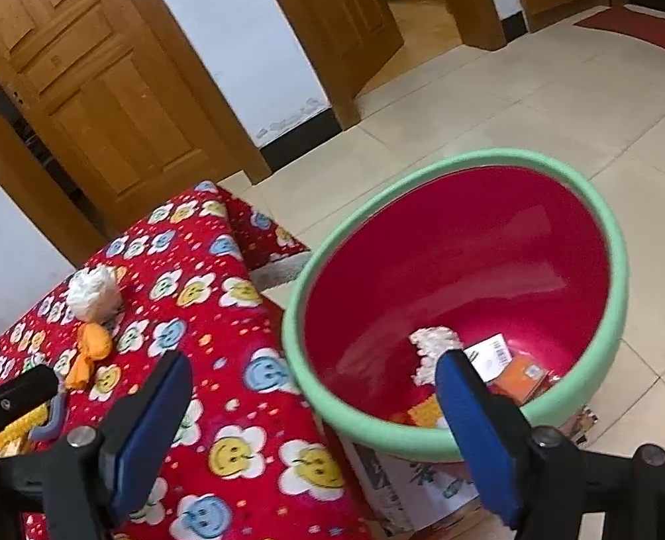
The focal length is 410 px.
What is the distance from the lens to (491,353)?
43.7 centimetres

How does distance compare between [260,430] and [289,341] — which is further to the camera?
[289,341]

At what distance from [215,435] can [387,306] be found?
0.232 meters

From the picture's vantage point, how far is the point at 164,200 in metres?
1.838

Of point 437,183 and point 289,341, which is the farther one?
point 437,183

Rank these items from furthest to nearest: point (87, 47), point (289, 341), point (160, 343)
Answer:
point (87, 47) > point (160, 343) > point (289, 341)

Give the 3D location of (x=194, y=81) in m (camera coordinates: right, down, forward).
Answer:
(-0.510, -0.700, 1.336)

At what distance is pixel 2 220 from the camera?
4.263 feet

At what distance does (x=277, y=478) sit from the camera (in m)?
0.187

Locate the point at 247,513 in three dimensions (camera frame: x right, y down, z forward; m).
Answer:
(-0.042, 0.125, 0.178)

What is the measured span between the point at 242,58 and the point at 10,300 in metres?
1.559

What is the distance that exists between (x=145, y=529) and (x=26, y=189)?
5.456 feet

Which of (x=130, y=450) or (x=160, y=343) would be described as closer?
(x=130, y=450)

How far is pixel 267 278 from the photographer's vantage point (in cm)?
56.6

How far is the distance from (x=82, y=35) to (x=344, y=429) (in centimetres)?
181.7

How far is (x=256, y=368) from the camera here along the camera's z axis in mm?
246

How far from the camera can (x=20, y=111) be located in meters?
1.387

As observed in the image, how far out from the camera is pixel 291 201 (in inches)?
57.24

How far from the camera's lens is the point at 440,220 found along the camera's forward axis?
36.5 cm

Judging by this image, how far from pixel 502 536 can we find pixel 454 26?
2535 mm

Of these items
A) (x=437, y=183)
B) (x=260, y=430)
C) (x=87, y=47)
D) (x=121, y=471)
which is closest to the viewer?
(x=121, y=471)

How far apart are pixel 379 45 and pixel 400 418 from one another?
2.104 meters

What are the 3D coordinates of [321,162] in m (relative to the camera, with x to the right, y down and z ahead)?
(-0.041, -0.421, 1.557)
